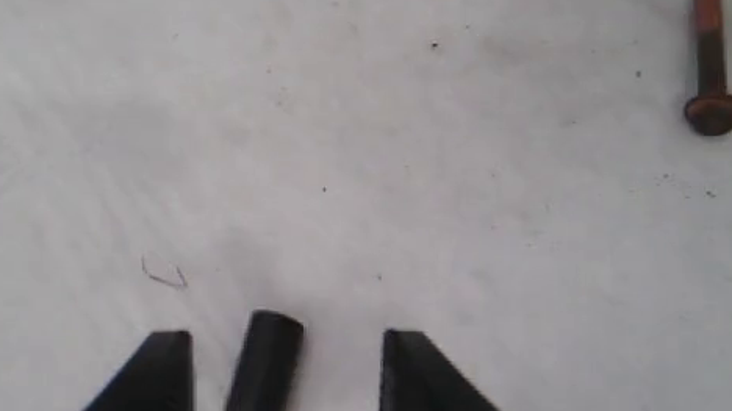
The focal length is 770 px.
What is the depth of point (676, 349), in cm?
26.7
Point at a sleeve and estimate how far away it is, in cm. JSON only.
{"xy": [265, 372], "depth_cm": 23.2}
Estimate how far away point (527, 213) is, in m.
0.281
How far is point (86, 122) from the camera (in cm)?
27.4
